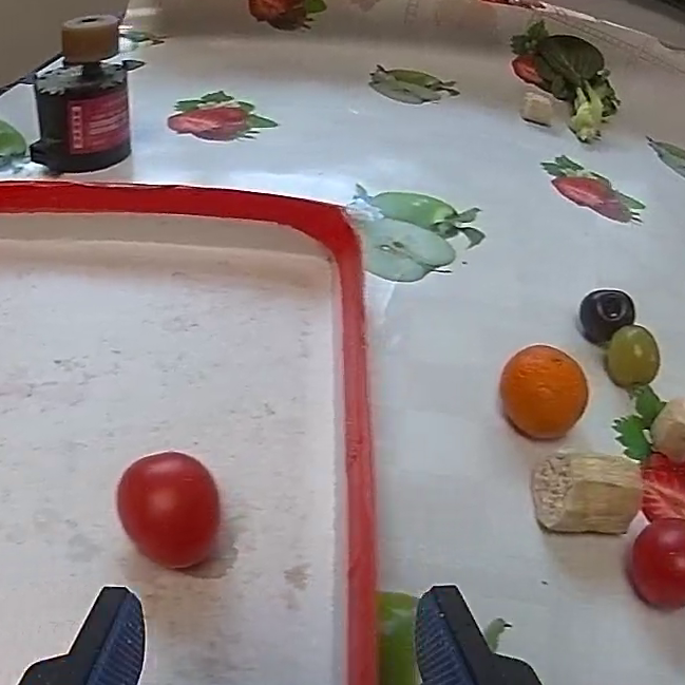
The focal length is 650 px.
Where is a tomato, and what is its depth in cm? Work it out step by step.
Location: (169, 510)
Opposite edges: (168, 452), (168, 569)
Span in pixels = 569 - 452 = 117 px
True span ≈ 3.4 cm
Depth = focal length · true span / span in pixels = 650 · 3.4 / 117 = 18.9 cm
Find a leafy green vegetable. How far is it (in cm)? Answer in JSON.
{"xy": [586, 80], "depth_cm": 50.0}
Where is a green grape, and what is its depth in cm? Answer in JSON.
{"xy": [630, 357], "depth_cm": 25.6}
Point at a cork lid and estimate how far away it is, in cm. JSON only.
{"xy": [89, 41], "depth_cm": 30.2}
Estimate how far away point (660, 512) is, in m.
0.225
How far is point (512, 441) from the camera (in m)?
0.243
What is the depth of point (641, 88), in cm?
53.9
